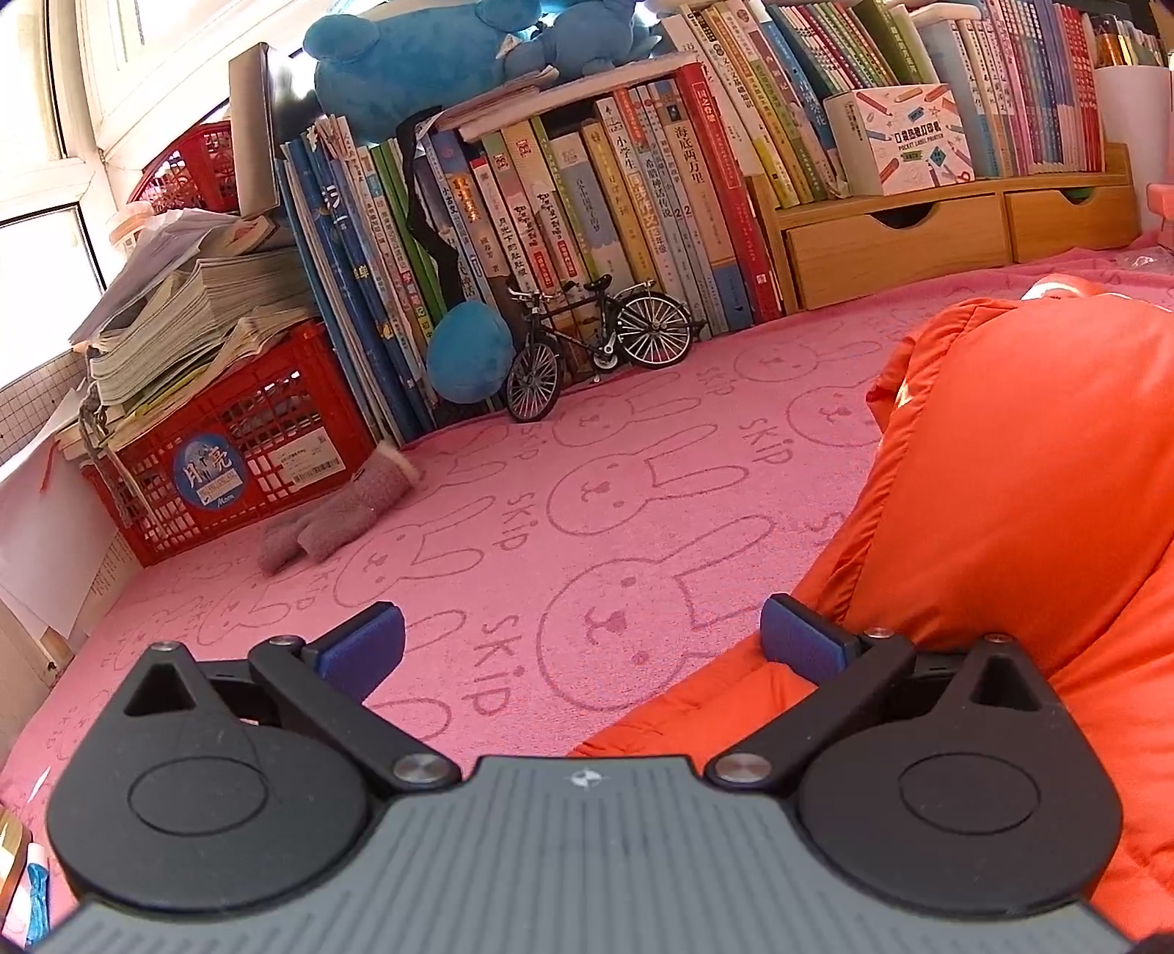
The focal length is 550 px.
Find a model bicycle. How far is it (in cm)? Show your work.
Pixel: (595, 346)
Opposite edges: (515, 355), (694, 330)
Size in the image = √((694 − 515)² + (355 − 330)²) = 181 px
True size ≈ 14.8 cm
Depth = focal length × true size / size in the image = 550 × 14.8 / 181 = 45.0 cm
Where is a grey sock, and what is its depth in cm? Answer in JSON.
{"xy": [338, 522], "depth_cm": 34.4}
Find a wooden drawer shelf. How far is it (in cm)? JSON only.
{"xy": [954, 235], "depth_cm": 37.1}
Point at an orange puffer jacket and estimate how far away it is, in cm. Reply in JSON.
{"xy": [1013, 478], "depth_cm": 8.5}
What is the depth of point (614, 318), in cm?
43.4
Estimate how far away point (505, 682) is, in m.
0.19
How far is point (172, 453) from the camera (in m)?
0.44
